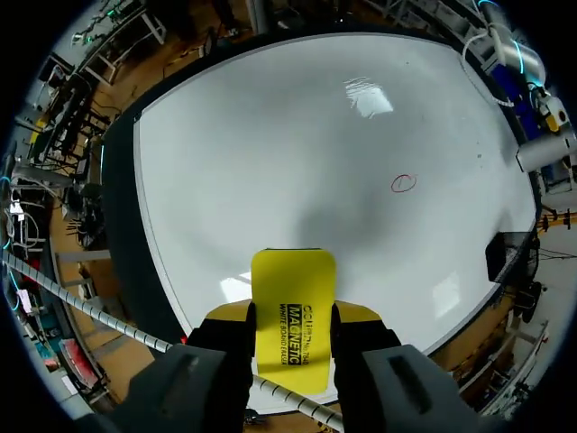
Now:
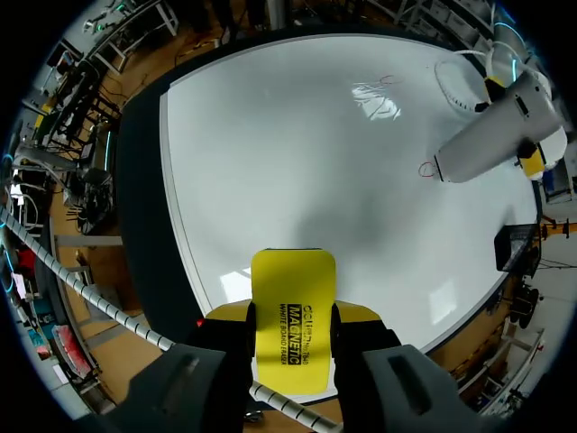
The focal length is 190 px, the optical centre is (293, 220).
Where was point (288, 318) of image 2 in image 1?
moved
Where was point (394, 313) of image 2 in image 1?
hidden
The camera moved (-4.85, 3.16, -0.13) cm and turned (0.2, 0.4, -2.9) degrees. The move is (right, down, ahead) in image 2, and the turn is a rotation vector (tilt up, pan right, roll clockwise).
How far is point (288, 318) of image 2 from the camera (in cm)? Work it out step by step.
In image 1: it moved, so can't triangulate
Estimated depth ~ 9.2 cm
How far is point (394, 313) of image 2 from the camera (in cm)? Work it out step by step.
In image 1: hidden, so can't triangulate
Estimated depth ~ 19.8 cm
